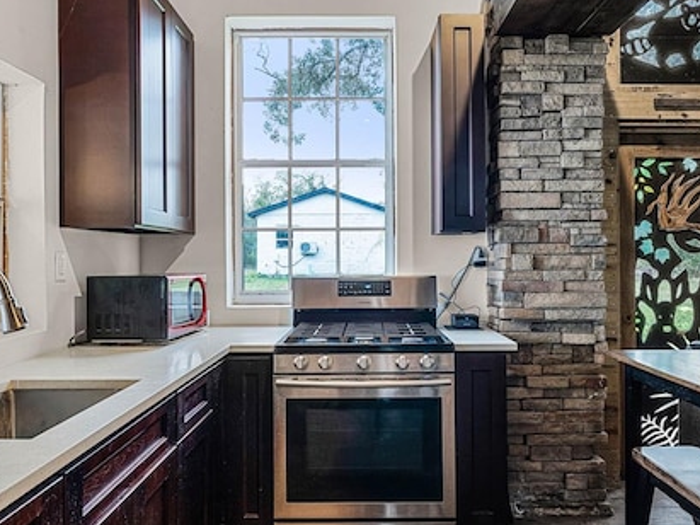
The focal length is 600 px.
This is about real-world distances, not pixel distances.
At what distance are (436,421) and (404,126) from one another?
1.58 metres

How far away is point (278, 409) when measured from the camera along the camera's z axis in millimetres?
2462

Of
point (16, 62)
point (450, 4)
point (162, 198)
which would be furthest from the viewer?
point (450, 4)

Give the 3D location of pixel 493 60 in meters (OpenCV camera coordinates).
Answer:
(0.72, -1.02, 2.97)

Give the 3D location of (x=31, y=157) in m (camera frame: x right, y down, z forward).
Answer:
(-1.20, -0.40, 2.29)

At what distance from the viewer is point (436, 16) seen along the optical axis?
3167mm

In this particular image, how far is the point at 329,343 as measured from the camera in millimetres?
2475

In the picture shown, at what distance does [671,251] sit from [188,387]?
2.76m

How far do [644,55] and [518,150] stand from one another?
3.82 ft

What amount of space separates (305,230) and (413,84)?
0.99m

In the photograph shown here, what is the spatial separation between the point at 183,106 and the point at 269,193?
666 mm

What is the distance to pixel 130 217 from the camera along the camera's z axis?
2371 mm

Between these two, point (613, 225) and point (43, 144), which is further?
point (613, 225)

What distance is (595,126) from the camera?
284cm

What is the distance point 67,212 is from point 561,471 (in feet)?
8.17

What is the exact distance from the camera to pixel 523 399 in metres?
2.86

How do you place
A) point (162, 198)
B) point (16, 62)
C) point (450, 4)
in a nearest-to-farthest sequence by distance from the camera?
point (16, 62)
point (162, 198)
point (450, 4)

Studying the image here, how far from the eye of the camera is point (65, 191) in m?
2.41

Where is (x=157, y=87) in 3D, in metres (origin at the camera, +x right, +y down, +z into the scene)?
(-0.82, -0.75, 2.57)

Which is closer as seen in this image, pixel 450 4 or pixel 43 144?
pixel 43 144

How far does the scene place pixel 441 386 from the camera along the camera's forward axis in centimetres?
244

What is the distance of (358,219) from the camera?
332 centimetres
